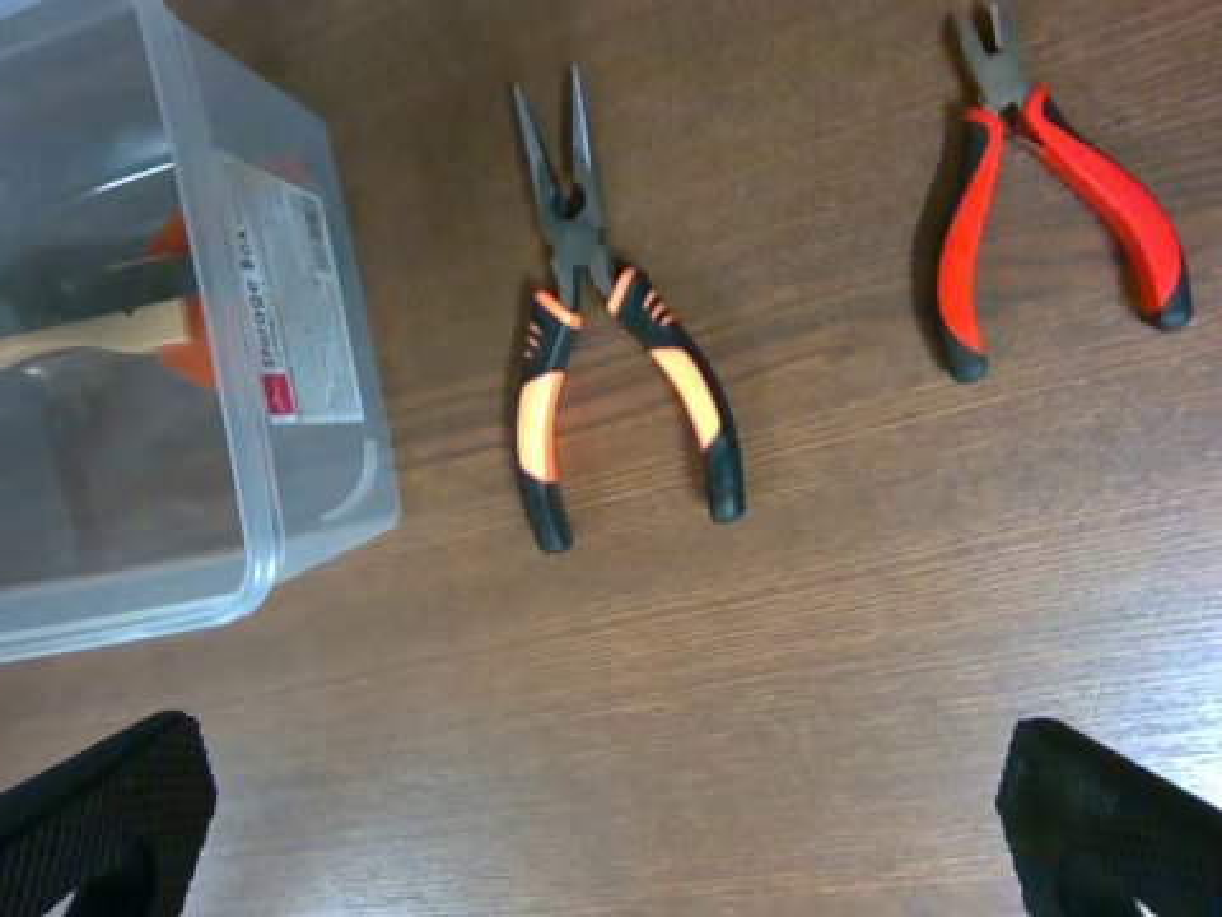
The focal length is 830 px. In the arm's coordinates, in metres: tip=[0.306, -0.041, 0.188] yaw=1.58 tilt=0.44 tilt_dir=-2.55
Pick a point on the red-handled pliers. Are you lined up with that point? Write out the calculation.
Red-handled pliers: at (1014, 100)
Where the gripper would land: (750, 524)
Offset right in the image: about 0.078 m
Offset up in the image: about 0.133 m
Image right, in the arm's axes = (cos(yaw), sin(yaw)) = (cos(1.58), sin(1.58)) = (-0.009, 1.000)
Image up, in the arm's axes = (-sin(yaw), cos(yaw)) = (-1.000, -0.009)
Move = offset right * image right + offset up * image up = 0.078 * (-0.009, 1.000) + 0.133 * (-1.000, -0.009) = (-0.134, 0.077) m
New position = tip + move = (0.306, -0.041) + (-0.134, 0.077) = (0.172, 0.036) m
Distance to move = sqrt((-0.134)^2 + 0.077^2) = 0.155 m
Lined up (within 0.02 m)? 0.155 >= 0.02, so no
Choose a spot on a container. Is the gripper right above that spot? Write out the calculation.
Container: at (64, 505)
Where the gripper would land: (750, 524)
Offset right in the image: about -0.299 m
Offset up in the image: about -0.005 m (measured parallel to the ground, though from here the point appears above the landing spot)
Image right, in the arm's axes = (cos(yaw), sin(yaw)) = (cos(1.58), sin(1.58)) = (-0.009, 1.000)
Image up, in the arm's axes = (-sin(yaw), cos(yaw)) = (-1.000, -0.009)
Move = offset right * image right + offset up * image up = -0.299 * (-0.009, 1.000) + (-0.005) * (-1.000, -0.009) = (0.008, -0.299) m
New position = tip + move = (0.306, -0.041) + (0.008, -0.299) = (0.314, -0.340) m
Distance to move = sqrt(0.008^2 + (-0.299)^2) = 0.299 m
Lined up (within 0.02 m)? 0.299 >= 0.02, so no
